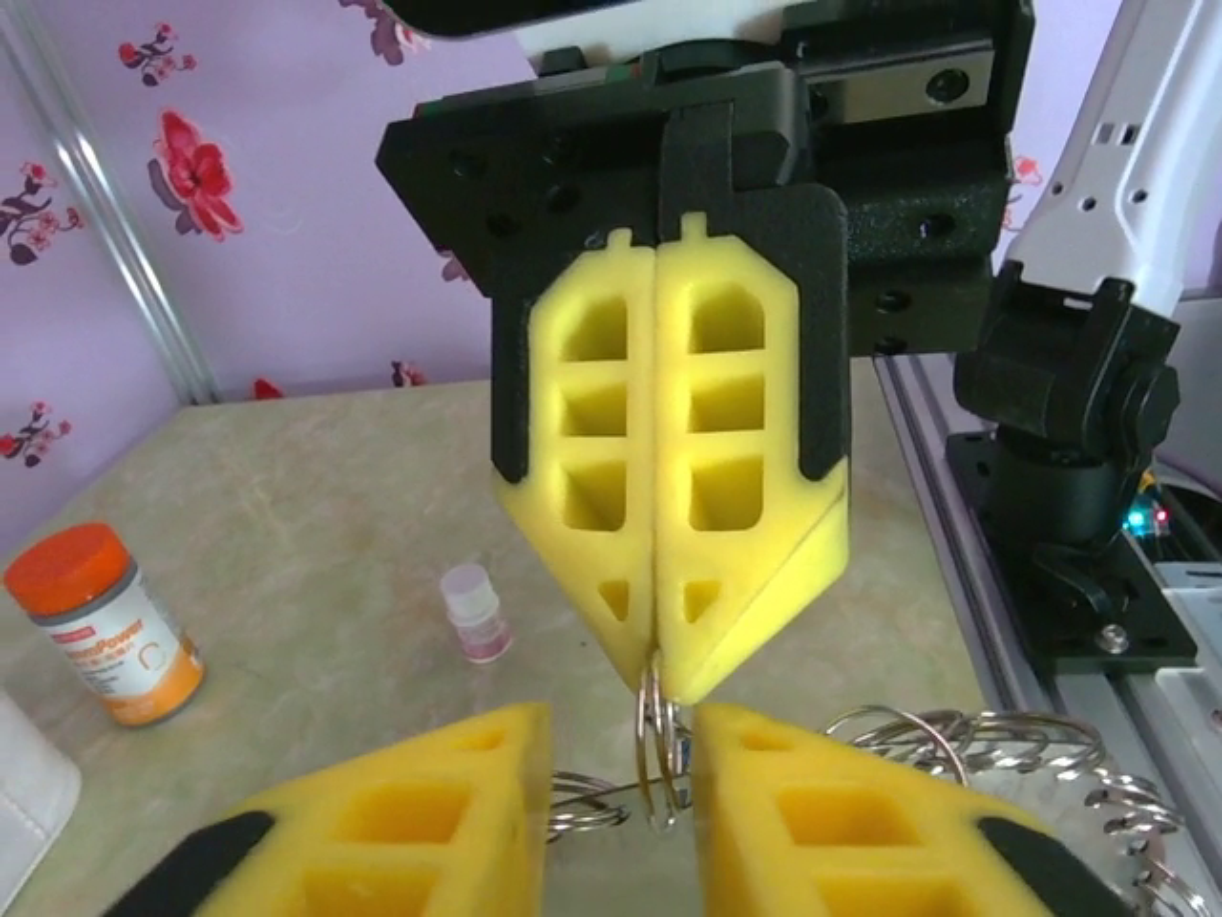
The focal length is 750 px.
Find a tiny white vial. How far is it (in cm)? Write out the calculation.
Pixel: (472, 602)
Opposite edges: (455, 567), (495, 658)
Size in pixels = sqrt((495 - 455)^2 + (658 - 567)^2) = 99 px
Actual size ≈ 5.6 cm
Depth = focal length * actual size / size in pixels = 750 * 5.6 / 99 = 42.4 cm
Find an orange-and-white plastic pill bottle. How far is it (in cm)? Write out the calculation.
Pixel: (79, 583)
Opposite edges: (43, 540), (182, 706)
Size in pixels = sqrt((182 - 43)^2 + (706 - 540)^2) = 217 px
Actual size ≈ 11.5 cm
Depth = focal length * actual size / size in pixels = 750 * 11.5 / 217 = 39.7 cm
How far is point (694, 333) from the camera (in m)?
0.11
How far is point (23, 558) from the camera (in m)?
0.38
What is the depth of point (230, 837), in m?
0.06
